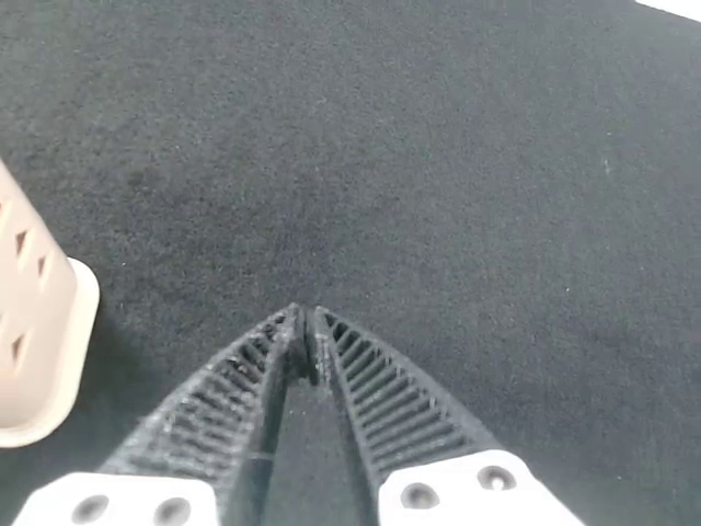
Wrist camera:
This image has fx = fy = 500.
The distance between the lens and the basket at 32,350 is 16.3 cm.
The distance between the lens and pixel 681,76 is 31.6 cm.
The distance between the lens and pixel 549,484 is 19.5 cm.
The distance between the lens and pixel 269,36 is 28.1 cm.
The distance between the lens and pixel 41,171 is 22.5 cm.
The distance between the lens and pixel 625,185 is 26.8 cm.
